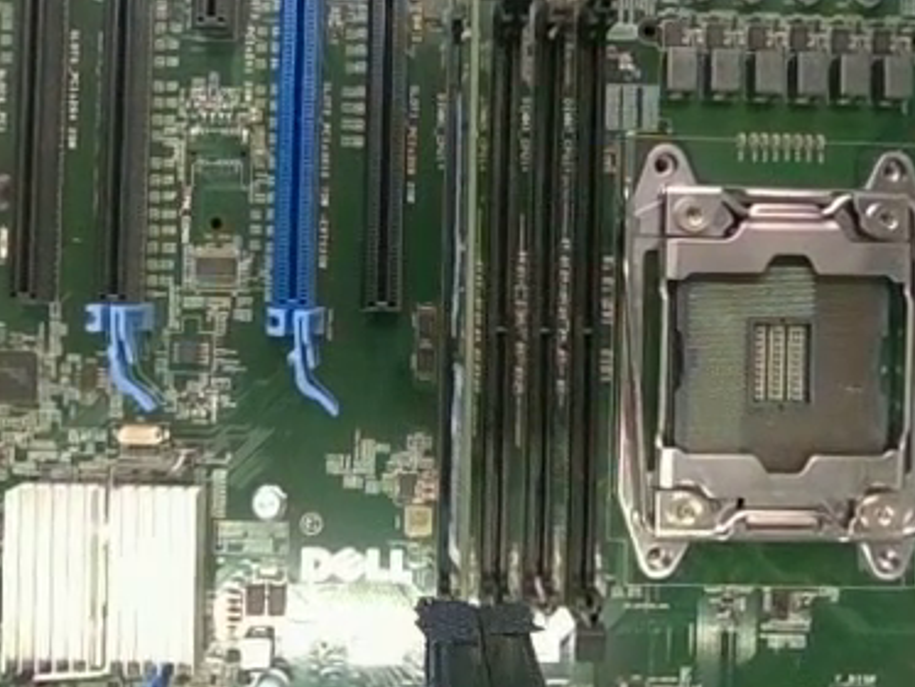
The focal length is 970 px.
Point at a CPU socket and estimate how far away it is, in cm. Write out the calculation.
Location: (783, 403)
Edge pixels: (788, 190), (788, 538)
Apparent span = 538 - 190 = 348 px
True span ≈ 8.4 cm
Distance from the camera = focal length * true span / apparent span = 970 * 8.4 / 348 = 23.4 cm
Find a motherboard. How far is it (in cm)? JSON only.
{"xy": [555, 170], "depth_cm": 23.4}
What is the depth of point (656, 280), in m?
0.233
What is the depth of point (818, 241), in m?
0.230
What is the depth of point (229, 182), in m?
0.234
